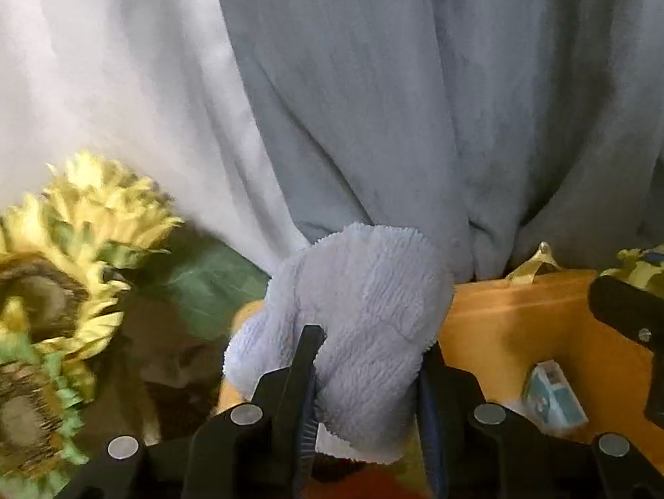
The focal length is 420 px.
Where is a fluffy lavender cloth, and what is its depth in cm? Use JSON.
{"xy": [358, 306], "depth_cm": 9.7}
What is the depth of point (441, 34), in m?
0.24
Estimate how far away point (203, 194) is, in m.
0.28
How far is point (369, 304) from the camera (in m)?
0.10
